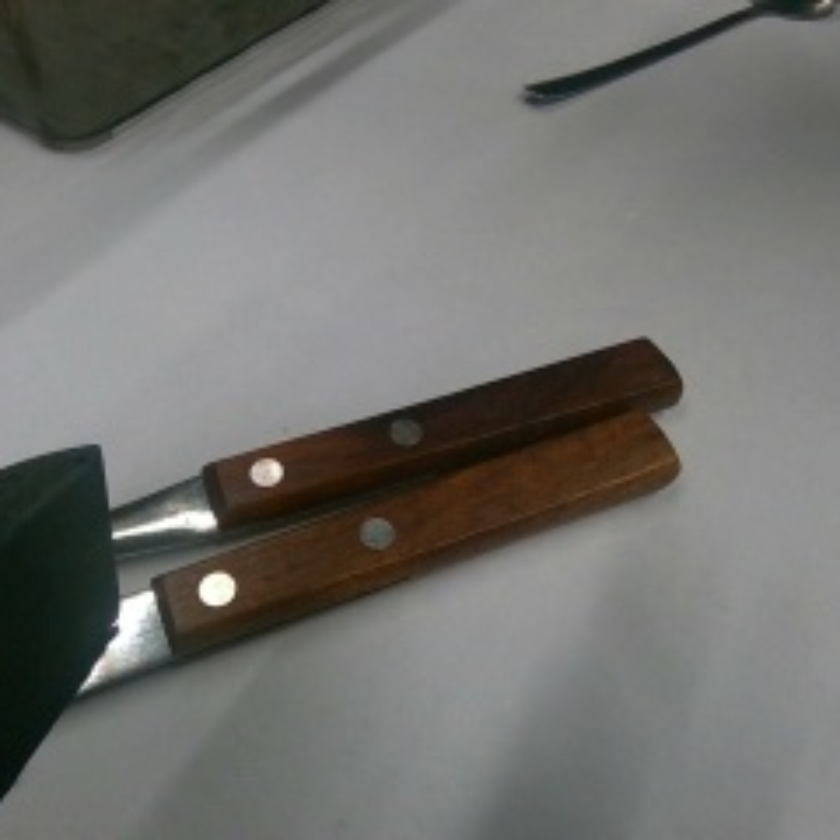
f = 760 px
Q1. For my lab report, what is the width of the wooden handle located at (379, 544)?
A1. 1.4 centimeters

